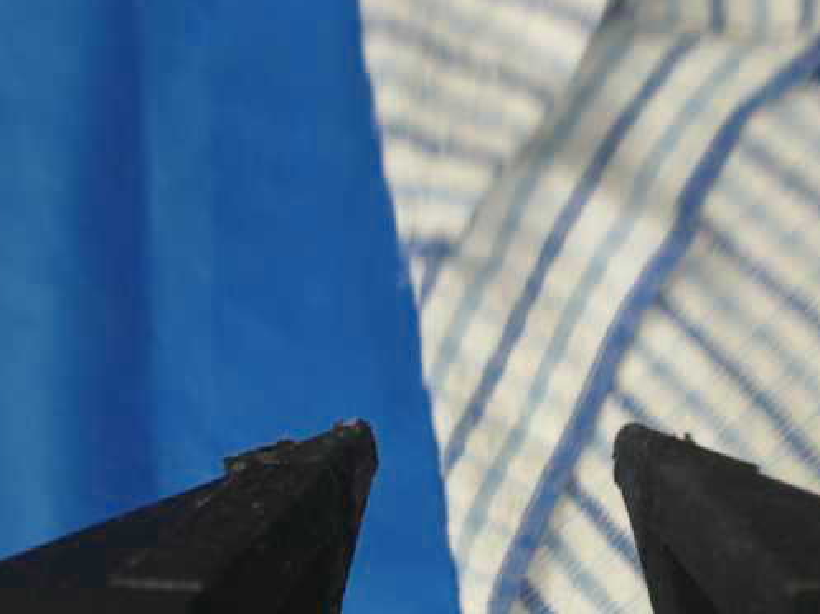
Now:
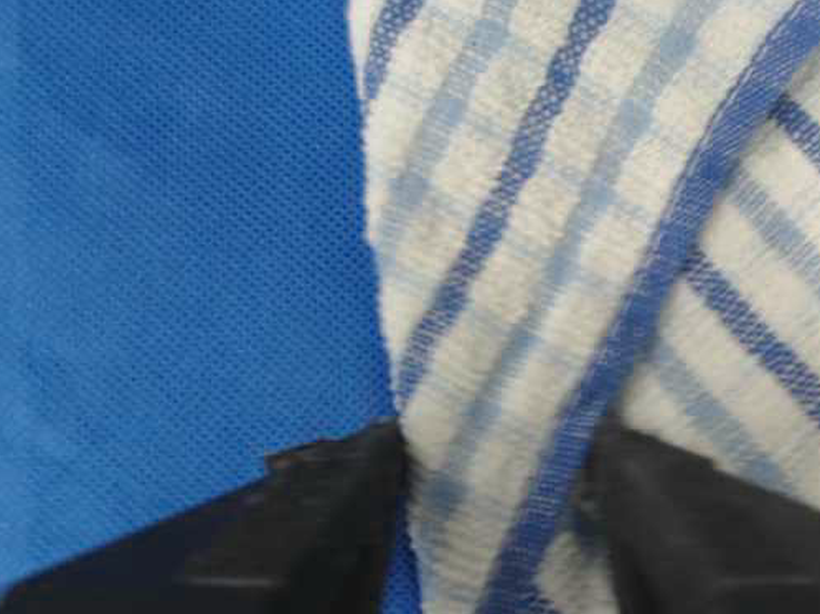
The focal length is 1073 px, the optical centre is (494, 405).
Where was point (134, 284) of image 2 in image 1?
[282, 402]
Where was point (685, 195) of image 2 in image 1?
[607, 352]
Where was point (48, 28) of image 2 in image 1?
[233, 252]
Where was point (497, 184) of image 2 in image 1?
[500, 345]
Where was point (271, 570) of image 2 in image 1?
on the gripper
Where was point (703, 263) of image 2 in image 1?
[618, 390]
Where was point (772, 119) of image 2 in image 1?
[657, 309]
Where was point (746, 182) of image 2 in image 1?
[642, 344]
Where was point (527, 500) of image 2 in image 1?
[518, 525]
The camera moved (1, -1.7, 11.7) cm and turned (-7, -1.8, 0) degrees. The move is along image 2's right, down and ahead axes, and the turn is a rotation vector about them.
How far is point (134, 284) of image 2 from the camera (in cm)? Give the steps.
Match in image 1: (282, 402)
Lens distortion: small
Without the rotation = (282, 402) rotated by (7, 1.8, 0) degrees = (315, 271)
Parallax in x = 315 - 134 = 181 px
Pixels from centre = 315 - 494 = -179 px
Depth = (focal length * move right - pixels from centre * move ahead) / parallax = (1073 * 1 - (-179) * 11.7) / 181 = (1073 - (-2094.3)) / 181 = 3167.3 / 181 = 17.5 cm
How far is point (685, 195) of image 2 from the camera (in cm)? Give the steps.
Match in image 1: (607, 352)
Lens distortion: small
Without the rotation = (607, 352) rotated by (7, 1.8, 0) degrees = (643, 219)
Parallax in x = 643 - 685 = -42 px
Pixels from centre = 643 - 494 = 149 px
Depth = (focal length * move right - pixels from centre * move ahead) / parallax = (1073 * 1 - 149 * 11.7) / (-42) = (1073 - 1743.3) / (-42) = -670.3 / (-42) = 16.0 cm
